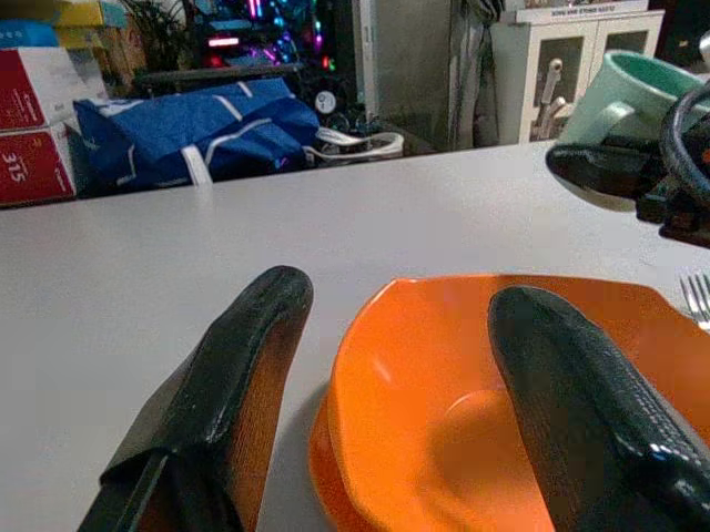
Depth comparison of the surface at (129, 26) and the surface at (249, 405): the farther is the surface at (129, 26).
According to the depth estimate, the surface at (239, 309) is 3.3 inches from the camera.
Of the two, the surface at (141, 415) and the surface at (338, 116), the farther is the surface at (338, 116).
